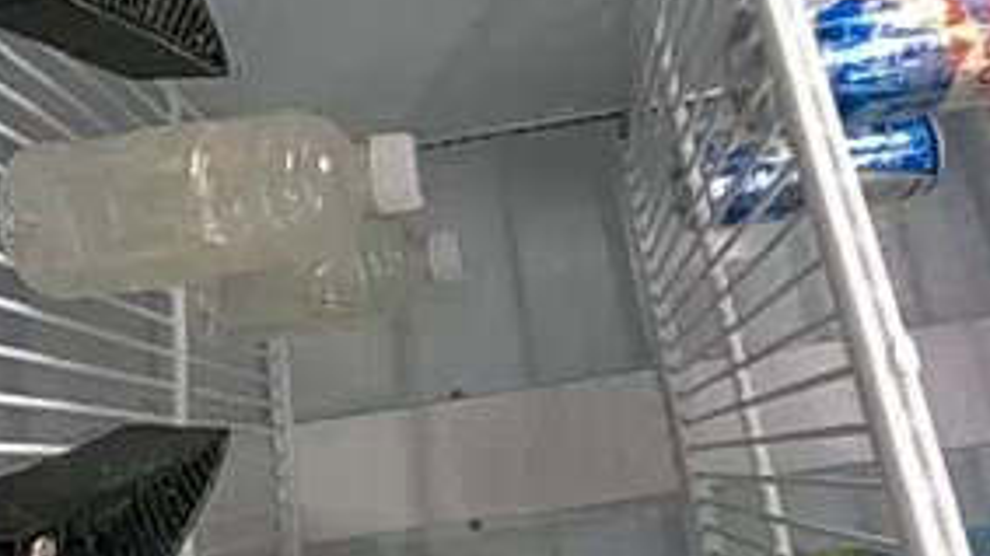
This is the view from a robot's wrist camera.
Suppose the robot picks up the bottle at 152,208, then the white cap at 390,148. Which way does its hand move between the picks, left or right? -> Right
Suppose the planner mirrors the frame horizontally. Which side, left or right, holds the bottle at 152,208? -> Right
